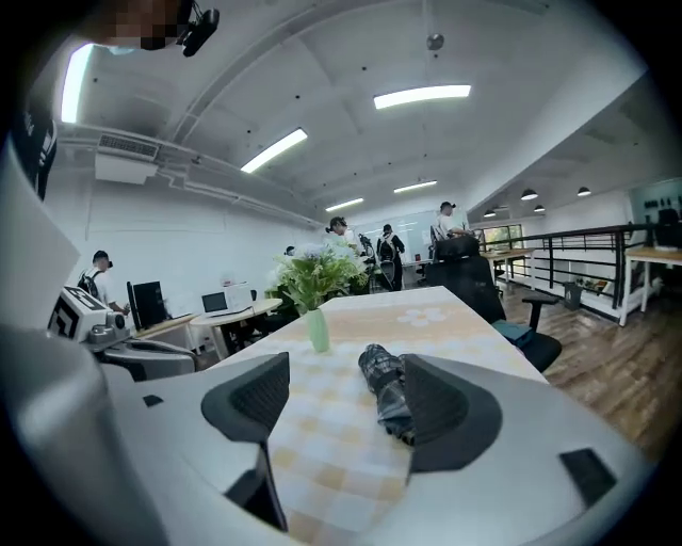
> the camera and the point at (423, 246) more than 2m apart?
Yep
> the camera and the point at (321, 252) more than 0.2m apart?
Yep
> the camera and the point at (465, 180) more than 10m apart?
Nope
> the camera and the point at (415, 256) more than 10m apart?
Nope
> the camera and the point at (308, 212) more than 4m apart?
Yep
